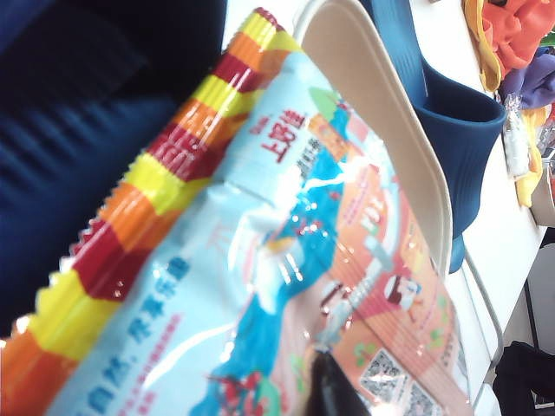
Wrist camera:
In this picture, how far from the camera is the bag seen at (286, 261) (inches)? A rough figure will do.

Close to 4 inches.

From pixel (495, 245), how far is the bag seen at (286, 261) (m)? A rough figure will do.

It comes to 0.60 meters.

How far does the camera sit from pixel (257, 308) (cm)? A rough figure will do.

8 centimeters or so.

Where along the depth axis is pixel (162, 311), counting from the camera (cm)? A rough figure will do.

About 7 centimeters from the camera.

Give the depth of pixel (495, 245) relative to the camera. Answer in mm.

Roughly 594 millimeters.

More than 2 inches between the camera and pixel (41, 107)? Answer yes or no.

yes

